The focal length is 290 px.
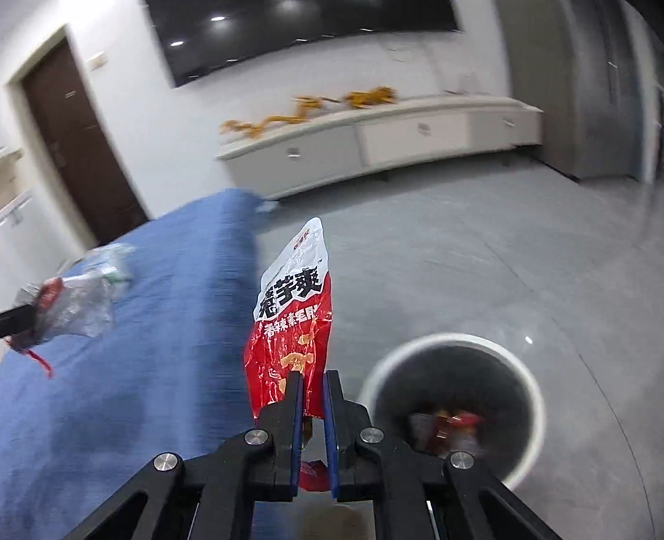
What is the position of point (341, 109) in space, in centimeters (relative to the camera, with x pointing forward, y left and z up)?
(133.0, -5.8, 81.5)

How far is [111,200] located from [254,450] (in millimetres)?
2634

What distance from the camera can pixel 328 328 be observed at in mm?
129

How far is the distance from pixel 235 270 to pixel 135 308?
4.84 inches

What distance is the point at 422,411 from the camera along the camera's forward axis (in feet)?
1.509

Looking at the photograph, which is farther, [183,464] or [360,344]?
[360,344]

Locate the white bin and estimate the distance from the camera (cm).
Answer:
(454,345), 38.7 cm

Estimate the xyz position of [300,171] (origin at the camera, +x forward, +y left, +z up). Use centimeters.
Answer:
(128.1, 13.9, 45.0)

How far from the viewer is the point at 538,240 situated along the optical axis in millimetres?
911

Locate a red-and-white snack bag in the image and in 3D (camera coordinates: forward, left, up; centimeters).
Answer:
(292, 321), at (13.9, 1.9, -2.5)

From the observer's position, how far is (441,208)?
1.179 meters

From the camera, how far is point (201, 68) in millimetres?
1058

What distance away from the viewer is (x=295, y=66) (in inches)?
47.90

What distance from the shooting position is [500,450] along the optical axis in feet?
1.045

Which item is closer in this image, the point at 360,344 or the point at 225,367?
the point at 225,367

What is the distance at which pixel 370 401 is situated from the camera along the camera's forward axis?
34.8 centimetres

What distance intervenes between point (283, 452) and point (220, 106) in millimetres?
1589

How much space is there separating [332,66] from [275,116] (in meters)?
0.412

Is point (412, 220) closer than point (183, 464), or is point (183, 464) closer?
point (183, 464)
